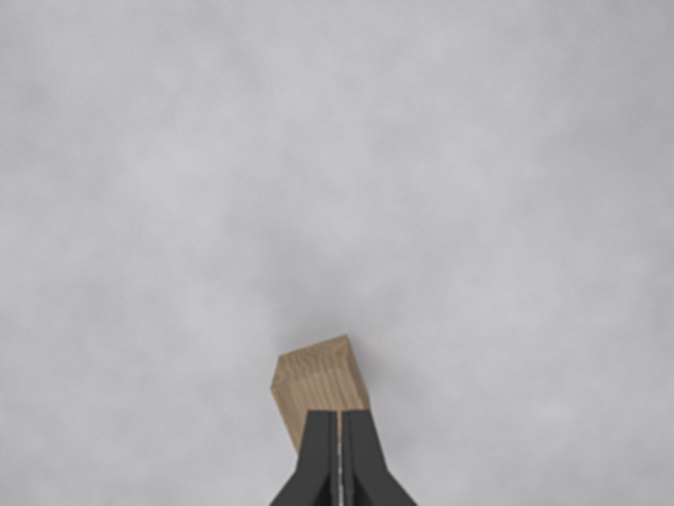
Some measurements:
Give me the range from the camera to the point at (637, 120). ~19.2 centimeters
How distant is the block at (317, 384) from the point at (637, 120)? ~15.6 centimeters
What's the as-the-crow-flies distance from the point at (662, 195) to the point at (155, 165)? ~19.9 centimeters
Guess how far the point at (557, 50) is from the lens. ~18.7 centimeters
